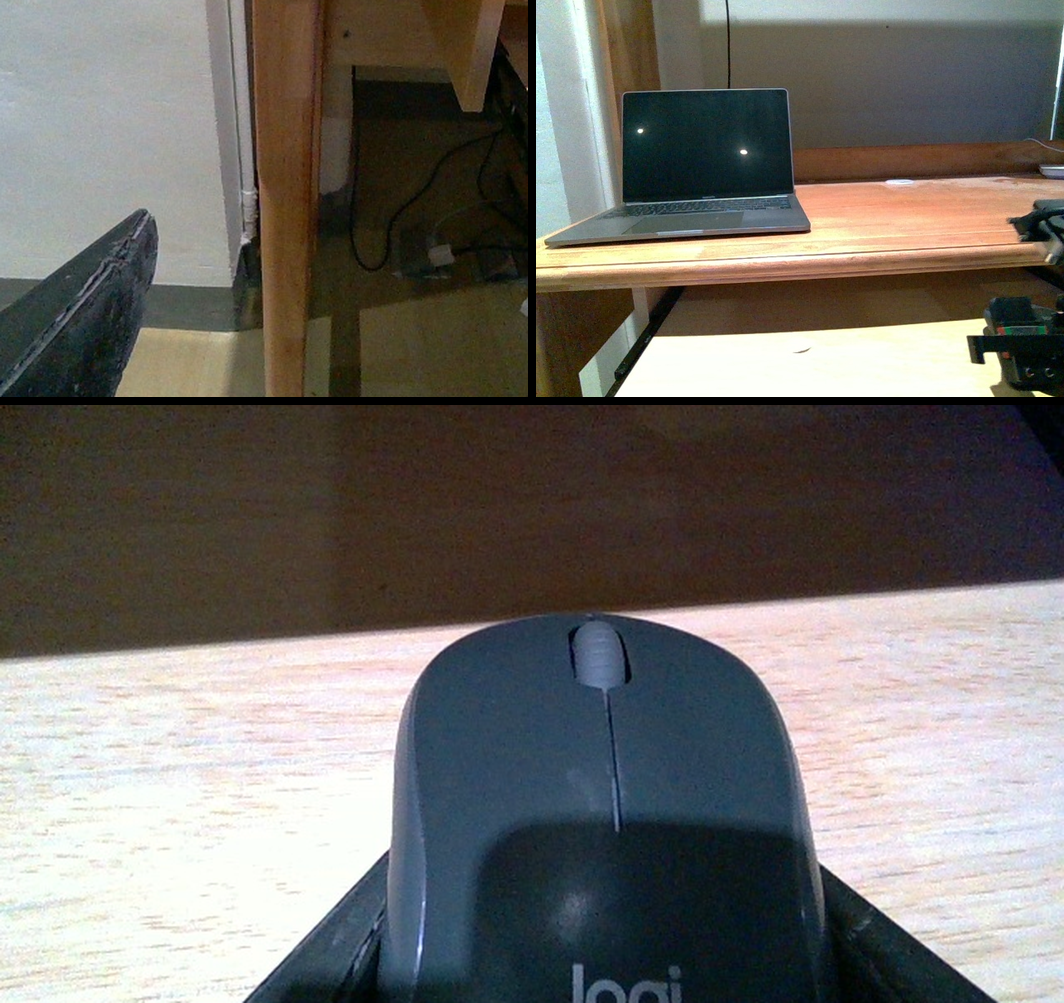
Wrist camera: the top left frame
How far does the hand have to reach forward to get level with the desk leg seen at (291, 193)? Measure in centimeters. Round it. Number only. 24
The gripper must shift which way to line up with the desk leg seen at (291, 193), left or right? left
